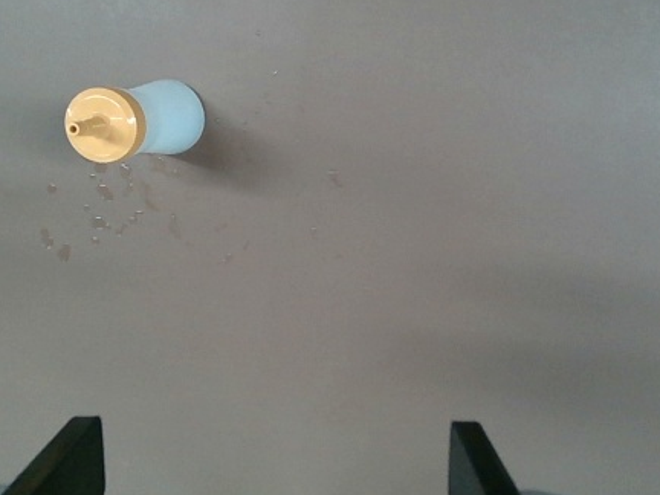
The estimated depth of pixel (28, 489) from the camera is 11.7 cm.
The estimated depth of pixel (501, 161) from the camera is 55.9 cm.
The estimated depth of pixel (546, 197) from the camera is 56.6 cm.
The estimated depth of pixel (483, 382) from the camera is 61.5 cm.
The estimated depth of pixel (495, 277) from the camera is 58.7 cm.
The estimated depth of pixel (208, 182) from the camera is 57.9 cm.
